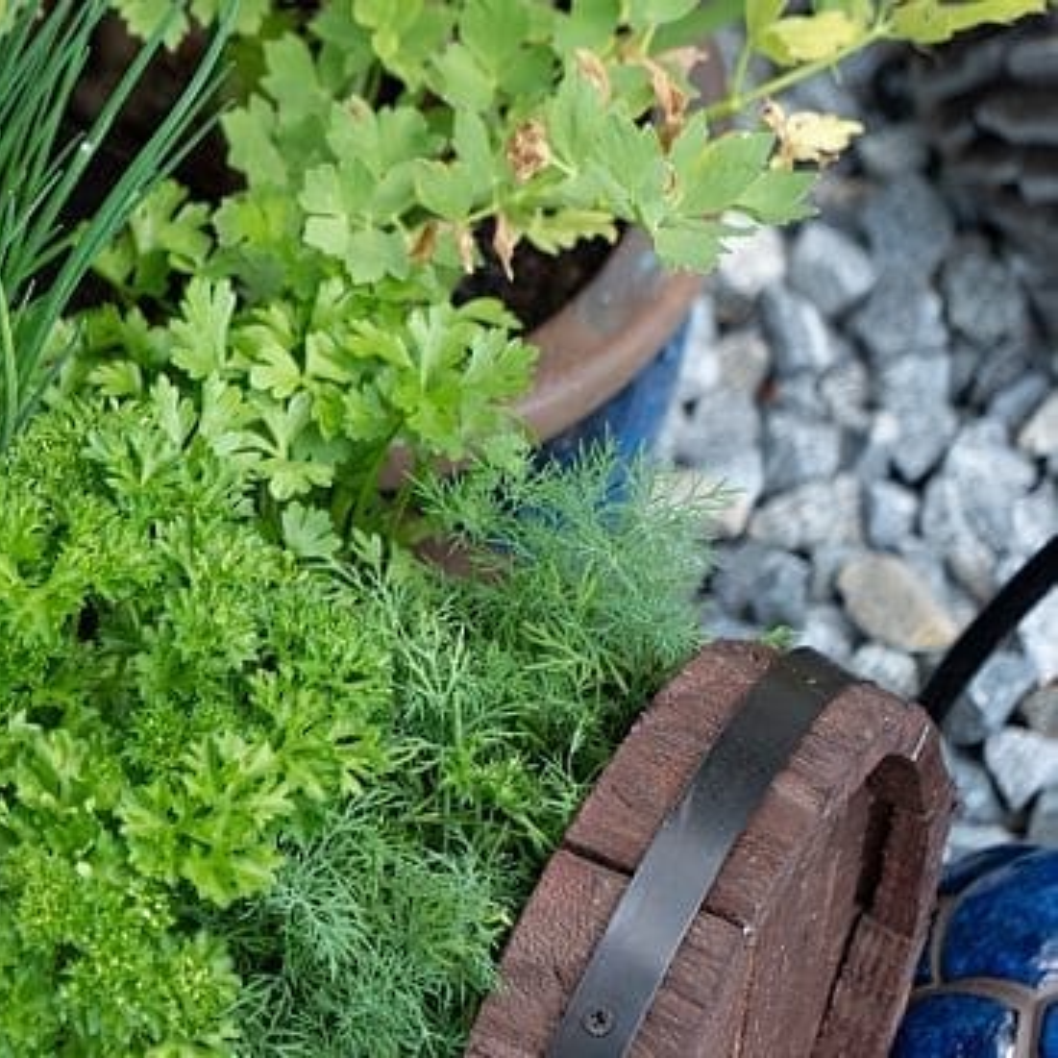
### What's the minimum gripper opening that fits around the small pebble @ 895,603? Give it in feet.
0.1ft.

